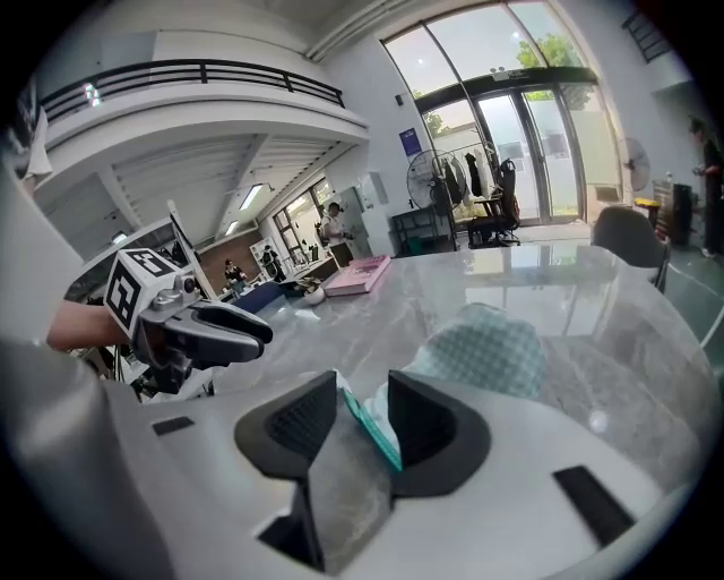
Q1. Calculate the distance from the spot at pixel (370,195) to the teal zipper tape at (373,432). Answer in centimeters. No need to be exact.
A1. ~349 centimeters

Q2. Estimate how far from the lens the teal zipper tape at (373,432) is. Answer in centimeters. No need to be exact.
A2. It's about 13 centimeters away.

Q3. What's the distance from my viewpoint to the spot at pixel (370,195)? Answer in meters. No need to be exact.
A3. About 3.07 meters.

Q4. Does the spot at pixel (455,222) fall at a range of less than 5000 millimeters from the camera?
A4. Yes.

